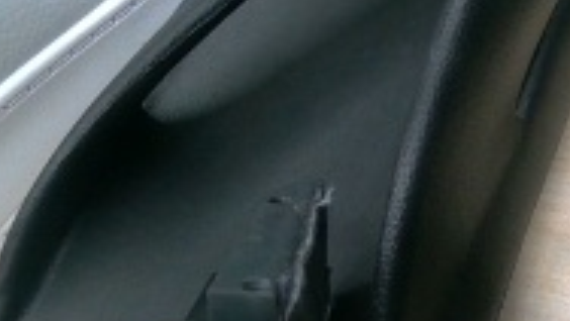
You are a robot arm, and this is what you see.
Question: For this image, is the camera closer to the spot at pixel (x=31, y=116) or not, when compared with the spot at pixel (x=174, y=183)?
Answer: No

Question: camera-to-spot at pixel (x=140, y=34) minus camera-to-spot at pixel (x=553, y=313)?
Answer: Approximately 82 mm

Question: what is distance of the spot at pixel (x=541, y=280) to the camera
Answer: Approximately 121 mm

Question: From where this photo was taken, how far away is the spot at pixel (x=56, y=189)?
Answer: Approximately 146 mm

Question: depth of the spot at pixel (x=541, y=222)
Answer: Approximately 128 mm

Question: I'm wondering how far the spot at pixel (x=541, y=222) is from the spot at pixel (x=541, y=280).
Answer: Approximately 13 mm

